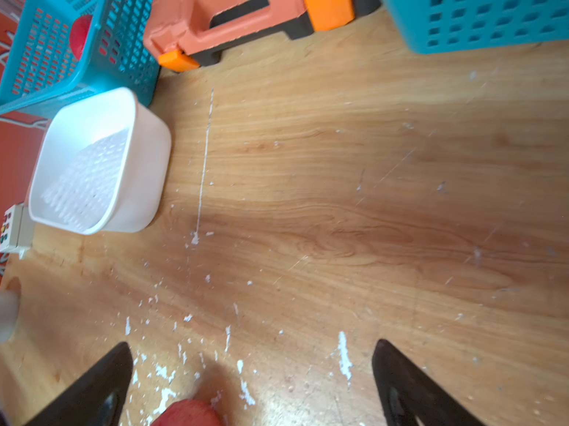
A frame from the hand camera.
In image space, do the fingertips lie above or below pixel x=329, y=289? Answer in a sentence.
The fingertips appear below pixel x=329, y=289 in the image.

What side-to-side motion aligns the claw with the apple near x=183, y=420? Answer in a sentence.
Laterally, the apple near x=183, y=420 lies away from the gripper tips by 2.3 inches left.

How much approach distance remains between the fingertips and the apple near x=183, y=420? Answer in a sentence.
To be level with the apple near x=183, y=420, the gripper must still advance 1.9 inches.

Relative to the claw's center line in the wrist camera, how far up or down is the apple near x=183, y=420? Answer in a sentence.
In the wrist camera image, the vertical offset of the apple near x=183, y=420 from the gripper's pointing line is 5.7 inches down.

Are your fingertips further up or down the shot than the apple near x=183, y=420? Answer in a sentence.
In the shot, the fingertips appear further up.

